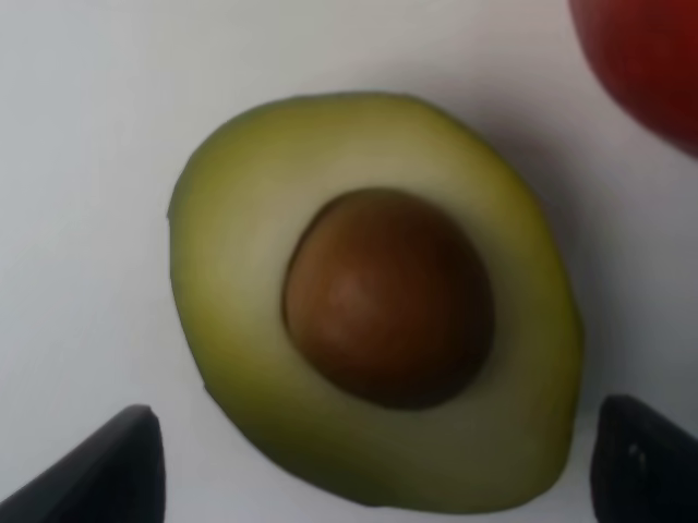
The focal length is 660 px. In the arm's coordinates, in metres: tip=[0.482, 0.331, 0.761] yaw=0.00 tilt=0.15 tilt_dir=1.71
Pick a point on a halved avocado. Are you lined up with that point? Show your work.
Halved avocado: at (483, 449)
Spot straight below the gripper: (373, 425)
Error right in the picture ≈ 0.021 m
Error up in the picture ≈ -0.005 m
Picture right, in the arm's axes = (cos(yaw), sin(yaw)) = (cos(0.00), sin(0.00)) = (1.000, 0.000)
Picture up, in the arm's axes = (-sin(yaw), cos(yaw)) = (0.000, 1.000)
Move = error right * picture right + error up * picture up = 0.021 * (1.000, 0.000) + (-0.005) * (0.000, 1.000) = (0.021, -0.005) m
Goal = tip + move = (0.482, 0.331) + (0.021, -0.005) = (0.503, 0.326) m
Distance to move = sqrt(0.021^2 + (-0.005)^2) = 0.022 m
Lined up (within 0.02 m)? 0.022 >= 0.02, so no
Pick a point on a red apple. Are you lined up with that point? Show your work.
Red apple: at (638, 43)
Spot straight below the gripper: (373, 425)
Error right in the picture ≈ 0.034 m
Error up in the picture ≈ 0.066 m
Picture right, in the arm's axes = (cos(yaw), sin(yaw)) = (cos(0.00), sin(0.00)) = (1.000, 0.000)
Picture up, in the arm's axes = (-sin(yaw), cos(yaw)) = (0.000, 1.000)
Move = error right * picture right + error up * picture up = 0.034 * (1.000, 0.000) + 0.066 * (0.000, 1.000) = (0.034, 0.066) m
Goal = tip + move = (0.482, 0.331) + (0.034, 0.066) = (0.516, 0.397) m
Distance to move = sqrt(0.034^2 + 0.066^2) = 0.074 m
Lined up (within 0.02 m)? 0.074 >= 0.02, so no
